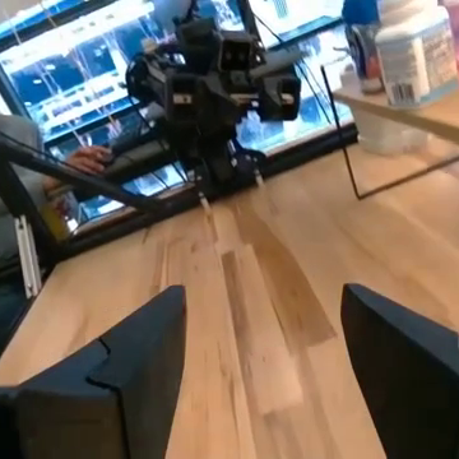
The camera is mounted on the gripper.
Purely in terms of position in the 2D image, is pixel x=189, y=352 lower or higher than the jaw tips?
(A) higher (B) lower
B
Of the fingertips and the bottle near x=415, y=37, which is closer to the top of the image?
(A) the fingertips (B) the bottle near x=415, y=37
B
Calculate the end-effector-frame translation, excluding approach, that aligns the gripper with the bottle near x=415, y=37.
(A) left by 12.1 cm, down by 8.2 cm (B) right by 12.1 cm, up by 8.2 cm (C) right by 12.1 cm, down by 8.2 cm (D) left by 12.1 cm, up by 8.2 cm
B
